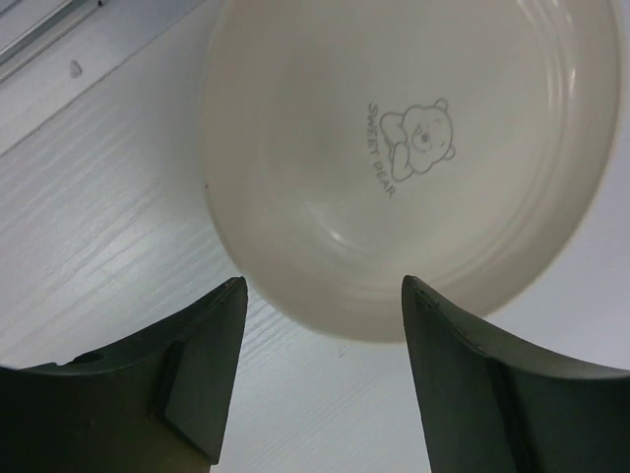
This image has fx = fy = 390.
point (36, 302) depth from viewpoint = 6.8 inches
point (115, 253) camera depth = 6.9 inches
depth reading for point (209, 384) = 4.1 inches
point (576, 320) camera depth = 10.7 inches
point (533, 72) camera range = 8.0 inches
